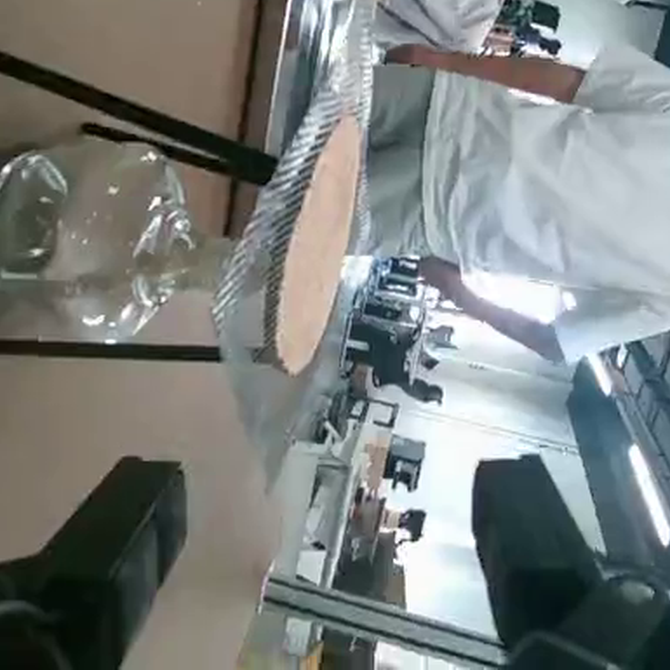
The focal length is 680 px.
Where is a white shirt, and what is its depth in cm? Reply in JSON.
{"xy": [594, 195], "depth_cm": 117.1}
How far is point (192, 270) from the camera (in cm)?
24.4
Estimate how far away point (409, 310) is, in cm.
687.6
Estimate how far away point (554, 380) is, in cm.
715.1
